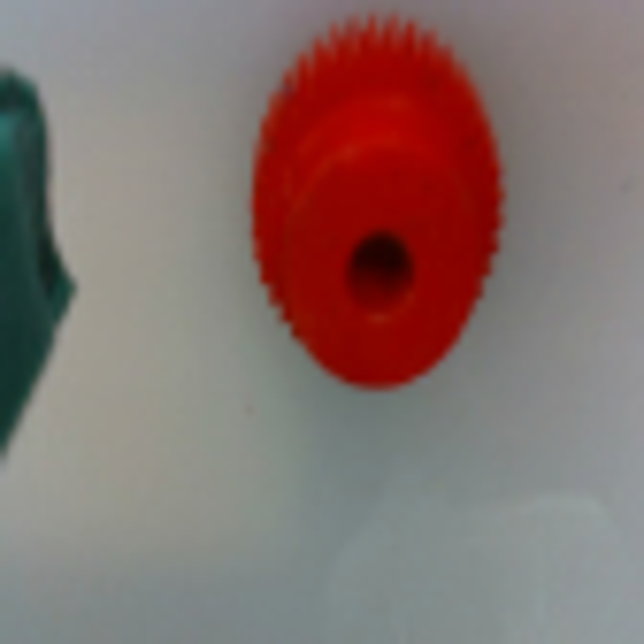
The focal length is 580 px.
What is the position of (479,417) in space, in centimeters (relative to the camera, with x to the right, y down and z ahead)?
(6.9, 4.3, 25.2)

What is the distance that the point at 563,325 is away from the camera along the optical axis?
0.790 feet

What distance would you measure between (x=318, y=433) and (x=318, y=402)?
1.5 cm

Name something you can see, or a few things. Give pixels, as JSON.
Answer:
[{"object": "red gear", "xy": [379, 256]}]

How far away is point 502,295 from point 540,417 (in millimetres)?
62

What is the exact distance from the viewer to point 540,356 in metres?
0.245

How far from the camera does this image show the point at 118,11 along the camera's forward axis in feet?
0.638

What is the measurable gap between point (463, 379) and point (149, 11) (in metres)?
0.196

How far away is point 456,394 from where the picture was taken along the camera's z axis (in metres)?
0.249

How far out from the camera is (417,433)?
0.254 meters

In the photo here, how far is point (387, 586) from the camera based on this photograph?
11.39 inches

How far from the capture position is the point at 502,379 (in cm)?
24.8

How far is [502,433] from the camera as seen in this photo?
25.5 centimetres

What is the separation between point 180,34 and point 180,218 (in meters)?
0.071

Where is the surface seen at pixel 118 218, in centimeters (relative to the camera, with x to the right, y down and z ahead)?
(-8.4, -4.2, 22.4)
